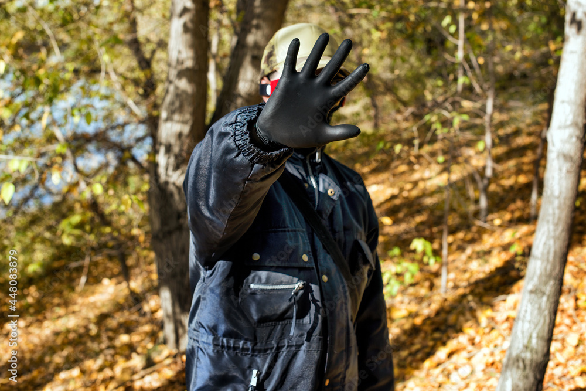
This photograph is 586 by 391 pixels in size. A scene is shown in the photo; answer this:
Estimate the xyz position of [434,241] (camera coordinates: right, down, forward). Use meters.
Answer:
(2.15, 0.69, 5.90)

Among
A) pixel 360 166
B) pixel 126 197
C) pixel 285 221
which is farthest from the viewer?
pixel 360 166

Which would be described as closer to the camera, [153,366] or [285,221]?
[285,221]

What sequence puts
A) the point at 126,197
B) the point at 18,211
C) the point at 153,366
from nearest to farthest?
the point at 126,197
the point at 153,366
the point at 18,211

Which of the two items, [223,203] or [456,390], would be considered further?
[456,390]

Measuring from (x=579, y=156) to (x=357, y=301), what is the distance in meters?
1.83

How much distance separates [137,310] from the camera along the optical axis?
5910 mm

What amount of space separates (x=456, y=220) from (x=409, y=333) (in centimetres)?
276

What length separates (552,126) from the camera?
8.08 feet

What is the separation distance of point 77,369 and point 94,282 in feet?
11.2

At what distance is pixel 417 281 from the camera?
5.14 meters

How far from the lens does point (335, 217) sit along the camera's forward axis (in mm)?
1517

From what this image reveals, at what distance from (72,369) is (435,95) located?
7.40 meters

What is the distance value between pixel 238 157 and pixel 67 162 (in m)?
4.03

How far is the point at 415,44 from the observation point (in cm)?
540

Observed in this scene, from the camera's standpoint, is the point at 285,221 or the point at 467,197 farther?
the point at 467,197

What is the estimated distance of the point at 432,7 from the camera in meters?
5.90

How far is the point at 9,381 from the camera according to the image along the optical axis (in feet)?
17.2

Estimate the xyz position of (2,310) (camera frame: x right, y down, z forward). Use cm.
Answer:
(-554, 220, 743)

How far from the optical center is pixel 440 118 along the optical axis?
5.40m

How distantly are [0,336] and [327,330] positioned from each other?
24.8 feet

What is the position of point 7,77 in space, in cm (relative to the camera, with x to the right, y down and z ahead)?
(-347, -144, 473)

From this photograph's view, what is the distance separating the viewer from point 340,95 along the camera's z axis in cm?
98
